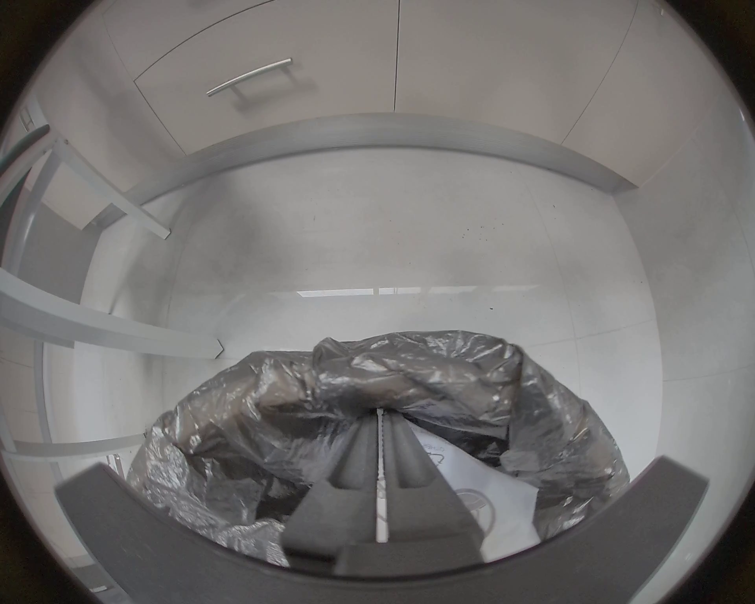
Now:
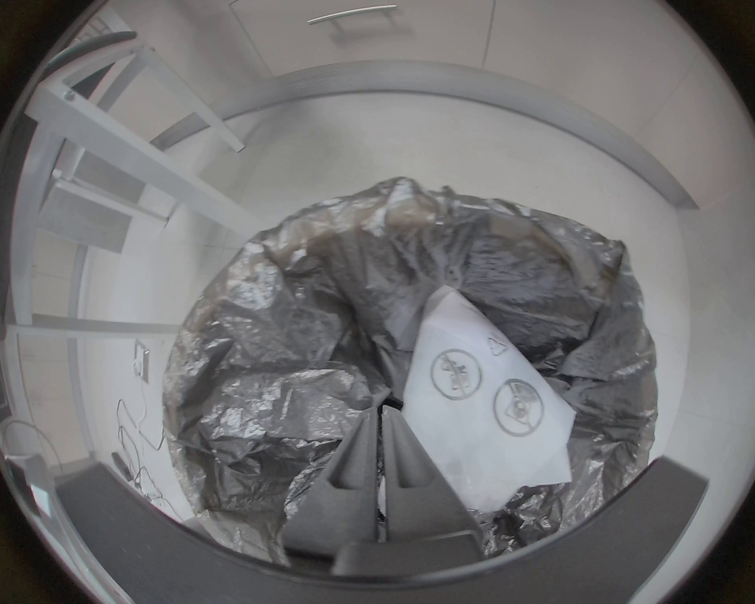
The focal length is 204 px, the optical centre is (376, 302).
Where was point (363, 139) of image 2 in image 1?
[283, 214]
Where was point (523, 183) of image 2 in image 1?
[455, 228]
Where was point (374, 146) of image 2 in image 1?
[295, 220]
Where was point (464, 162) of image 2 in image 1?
[390, 220]
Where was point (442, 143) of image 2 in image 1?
[365, 204]
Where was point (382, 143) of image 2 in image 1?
[302, 216]
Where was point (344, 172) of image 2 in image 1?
[268, 256]
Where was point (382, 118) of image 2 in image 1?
[301, 185]
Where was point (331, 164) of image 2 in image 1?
[254, 248]
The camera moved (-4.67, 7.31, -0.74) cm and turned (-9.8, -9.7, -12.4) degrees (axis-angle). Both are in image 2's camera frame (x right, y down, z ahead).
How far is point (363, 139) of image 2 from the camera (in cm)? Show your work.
In image 1: (283, 214)
Lens distortion: too large to triangulate
Depth by eye: about 34.6 cm
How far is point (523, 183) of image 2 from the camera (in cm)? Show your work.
In image 1: (455, 228)
Lens distortion: too large to triangulate
Depth by eye: about 29.4 cm
